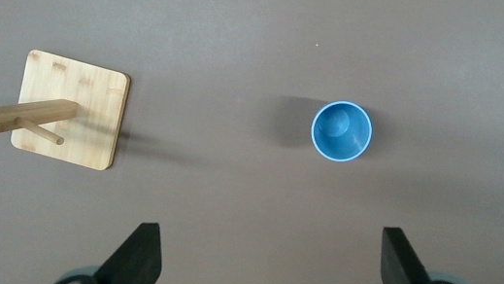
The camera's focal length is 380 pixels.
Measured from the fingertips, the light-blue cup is 43.4 centimetres away.
